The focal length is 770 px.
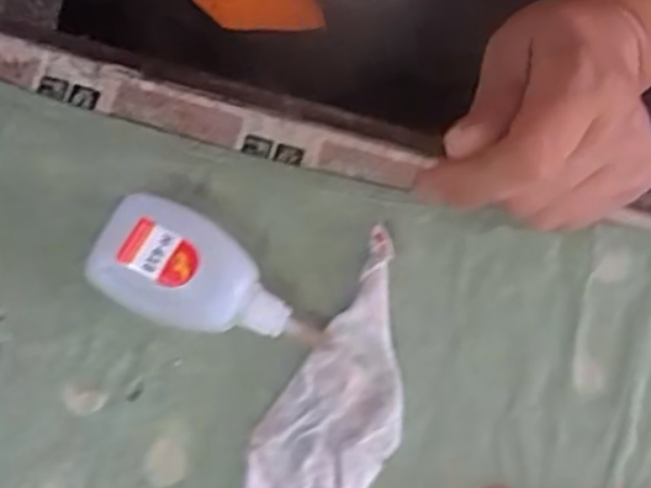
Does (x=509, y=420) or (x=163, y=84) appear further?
(x=163, y=84)

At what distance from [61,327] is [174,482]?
0.261 feet

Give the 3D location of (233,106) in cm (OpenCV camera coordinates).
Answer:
(-4.0, -6.2, 35.1)

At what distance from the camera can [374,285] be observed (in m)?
0.319

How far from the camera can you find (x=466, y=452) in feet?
1.025

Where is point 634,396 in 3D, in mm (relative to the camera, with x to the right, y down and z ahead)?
(127, 63, 309)

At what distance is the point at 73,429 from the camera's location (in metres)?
0.331

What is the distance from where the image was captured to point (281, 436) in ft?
1.029

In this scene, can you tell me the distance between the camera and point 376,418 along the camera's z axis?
31.3cm

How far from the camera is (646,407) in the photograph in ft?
1.011

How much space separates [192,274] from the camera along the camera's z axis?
310 mm

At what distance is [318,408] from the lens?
1.035ft

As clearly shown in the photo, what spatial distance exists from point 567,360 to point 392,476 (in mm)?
86

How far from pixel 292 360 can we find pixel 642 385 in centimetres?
14.4

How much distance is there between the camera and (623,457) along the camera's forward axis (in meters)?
0.306

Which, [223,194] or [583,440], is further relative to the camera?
[223,194]

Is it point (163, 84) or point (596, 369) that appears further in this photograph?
point (163, 84)

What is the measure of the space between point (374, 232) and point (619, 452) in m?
0.134

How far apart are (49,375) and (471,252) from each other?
182 millimetres

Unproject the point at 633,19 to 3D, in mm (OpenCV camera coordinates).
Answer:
(133, -97, 320)

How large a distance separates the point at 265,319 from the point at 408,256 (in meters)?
0.065
